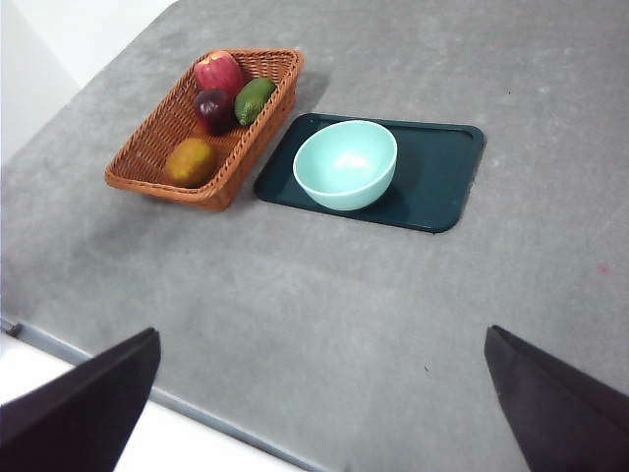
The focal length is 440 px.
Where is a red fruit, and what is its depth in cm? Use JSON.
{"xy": [217, 71], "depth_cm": 66.1}
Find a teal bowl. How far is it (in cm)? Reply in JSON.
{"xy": [344, 166], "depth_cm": 55.7}
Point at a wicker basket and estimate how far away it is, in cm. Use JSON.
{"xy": [136, 166], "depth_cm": 62.8}
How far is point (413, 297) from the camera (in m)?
0.443
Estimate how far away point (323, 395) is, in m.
0.406
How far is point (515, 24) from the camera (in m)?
0.667
